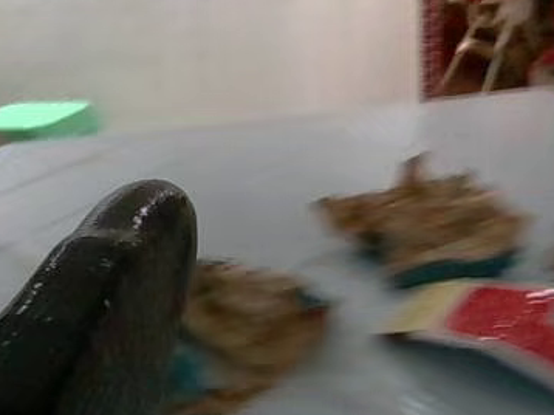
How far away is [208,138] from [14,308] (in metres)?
0.792

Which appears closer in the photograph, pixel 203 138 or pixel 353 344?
pixel 353 344

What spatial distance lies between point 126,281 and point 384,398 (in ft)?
0.893

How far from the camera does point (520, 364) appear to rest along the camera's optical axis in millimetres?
304

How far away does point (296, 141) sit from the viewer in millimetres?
808

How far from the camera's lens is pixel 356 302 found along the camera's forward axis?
41.0 centimetres

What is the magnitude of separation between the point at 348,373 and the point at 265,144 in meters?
0.502

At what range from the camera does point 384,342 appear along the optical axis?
366 mm

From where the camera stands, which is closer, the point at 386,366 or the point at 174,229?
the point at 174,229

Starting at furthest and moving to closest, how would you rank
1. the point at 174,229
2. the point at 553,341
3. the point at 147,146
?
1. the point at 147,146
2. the point at 553,341
3. the point at 174,229

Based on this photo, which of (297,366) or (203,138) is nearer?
(297,366)

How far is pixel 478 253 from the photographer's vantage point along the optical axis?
42.6 cm

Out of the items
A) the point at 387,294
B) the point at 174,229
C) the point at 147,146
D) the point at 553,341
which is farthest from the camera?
the point at 147,146

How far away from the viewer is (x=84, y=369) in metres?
0.065

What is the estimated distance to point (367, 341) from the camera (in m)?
0.370

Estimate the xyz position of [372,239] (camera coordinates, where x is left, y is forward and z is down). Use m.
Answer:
(-0.069, 0.456, 0.023)

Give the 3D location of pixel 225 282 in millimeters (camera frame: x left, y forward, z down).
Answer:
(30, 382, 44)

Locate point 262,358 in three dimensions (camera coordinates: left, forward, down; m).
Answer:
(0.007, 0.352, 0.081)

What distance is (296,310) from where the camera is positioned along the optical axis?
0.373 meters

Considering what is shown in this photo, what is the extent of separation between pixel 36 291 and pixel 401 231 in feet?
1.297

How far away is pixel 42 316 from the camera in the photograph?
68 mm

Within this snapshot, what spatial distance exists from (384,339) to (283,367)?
61mm

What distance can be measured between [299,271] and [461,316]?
13.8 cm
